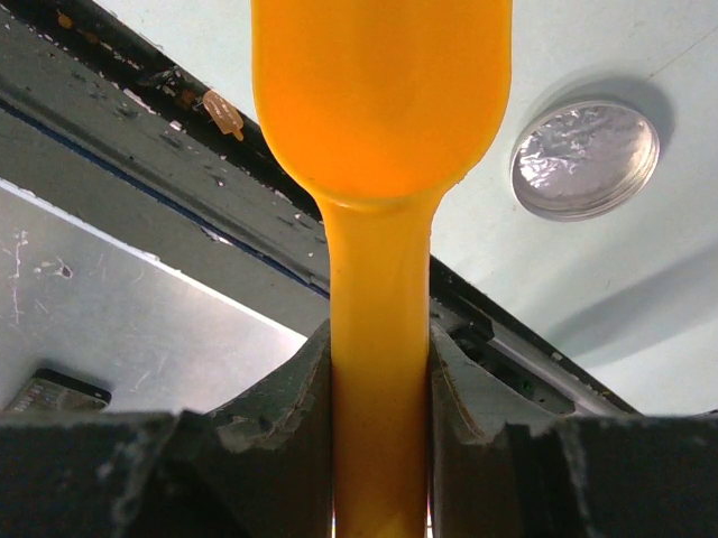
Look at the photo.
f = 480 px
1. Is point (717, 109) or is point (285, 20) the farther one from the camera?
Point (717, 109).
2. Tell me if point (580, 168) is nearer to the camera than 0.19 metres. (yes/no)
No.
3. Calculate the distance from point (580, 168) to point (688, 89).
0.069 metres.
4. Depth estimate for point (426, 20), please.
0.091 metres.
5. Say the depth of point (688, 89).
0.257 metres.
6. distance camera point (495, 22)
0.094 metres.
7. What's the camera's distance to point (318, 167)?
0.097 metres.
